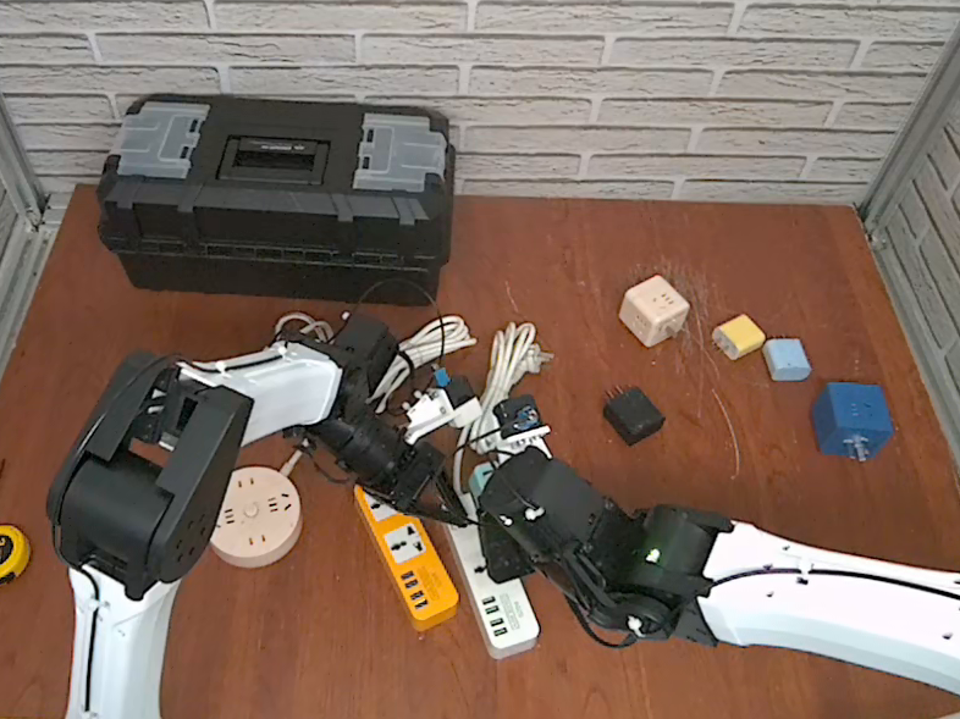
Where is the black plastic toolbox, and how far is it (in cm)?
(266, 200), 100.0 cm
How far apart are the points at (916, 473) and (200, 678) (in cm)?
79.2
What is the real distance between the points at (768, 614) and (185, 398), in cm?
39.2
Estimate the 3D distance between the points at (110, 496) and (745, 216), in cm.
97.4
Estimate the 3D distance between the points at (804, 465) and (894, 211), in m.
0.47
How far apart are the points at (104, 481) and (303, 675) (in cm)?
38.6
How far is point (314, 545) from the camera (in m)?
0.92
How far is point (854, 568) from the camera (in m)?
0.52
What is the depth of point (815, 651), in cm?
53.2
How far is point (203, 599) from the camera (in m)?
0.89
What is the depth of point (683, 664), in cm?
85.4
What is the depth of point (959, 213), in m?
1.09
